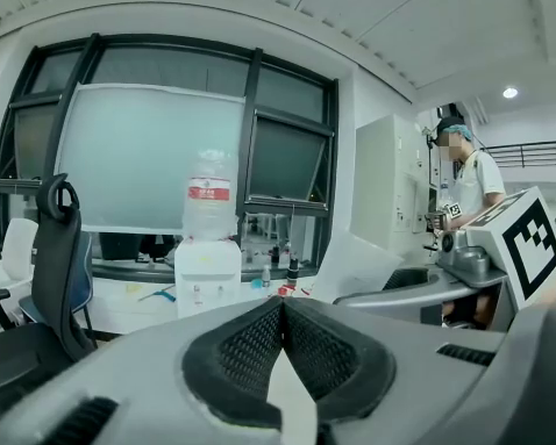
From this vantage point, how far off is the dispenser seen at (x=208, y=278)?
(a) 0.78 m (b) 0.36 m
Answer:
a
I'd like the distance from the camera to the surface at (x=222, y=203).
(a) 0.56 m (b) 0.79 m (c) 1.12 m (d) 1.57 m
Answer:
b
In this image, which is closer: the surface at (x=410, y=301) or the surface at (x=184, y=88)?
(a) the surface at (x=410, y=301) (b) the surface at (x=184, y=88)
Answer:
a
